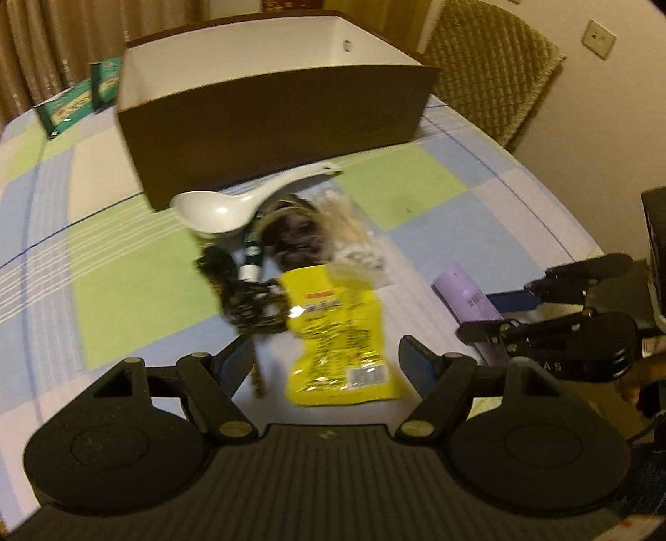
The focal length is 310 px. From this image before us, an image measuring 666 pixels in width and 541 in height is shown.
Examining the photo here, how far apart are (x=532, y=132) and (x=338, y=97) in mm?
779

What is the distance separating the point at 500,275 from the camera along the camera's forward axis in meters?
0.283

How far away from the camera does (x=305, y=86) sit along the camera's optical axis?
243 mm

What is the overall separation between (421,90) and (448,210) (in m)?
0.145

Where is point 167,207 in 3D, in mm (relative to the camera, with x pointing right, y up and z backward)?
(-160, 57, -278)

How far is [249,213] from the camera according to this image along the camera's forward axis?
0.266m

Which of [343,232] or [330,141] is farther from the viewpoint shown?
[330,141]

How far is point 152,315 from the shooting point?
21.9 cm

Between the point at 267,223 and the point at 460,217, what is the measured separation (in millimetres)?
216

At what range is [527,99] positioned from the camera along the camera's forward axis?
24.56 inches

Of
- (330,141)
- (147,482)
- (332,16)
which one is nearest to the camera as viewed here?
(147,482)

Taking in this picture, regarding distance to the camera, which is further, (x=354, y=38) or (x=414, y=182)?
(x=354, y=38)

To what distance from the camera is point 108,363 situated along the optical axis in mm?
191

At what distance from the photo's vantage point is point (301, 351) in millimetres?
221

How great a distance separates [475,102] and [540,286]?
797mm

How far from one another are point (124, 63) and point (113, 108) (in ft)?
0.539

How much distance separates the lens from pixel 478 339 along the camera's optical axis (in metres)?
0.209

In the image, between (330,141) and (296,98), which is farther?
(330,141)

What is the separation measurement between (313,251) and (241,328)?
3.00 inches

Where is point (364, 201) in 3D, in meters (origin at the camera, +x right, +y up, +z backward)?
(0.038, 0.064, -0.313)

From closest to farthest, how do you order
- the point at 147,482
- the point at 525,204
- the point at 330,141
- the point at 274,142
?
the point at 147,482 → the point at 274,142 → the point at 330,141 → the point at 525,204

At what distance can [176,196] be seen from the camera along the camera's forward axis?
0.817ft

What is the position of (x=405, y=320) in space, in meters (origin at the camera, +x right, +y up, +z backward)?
(0.064, -0.046, -0.245)
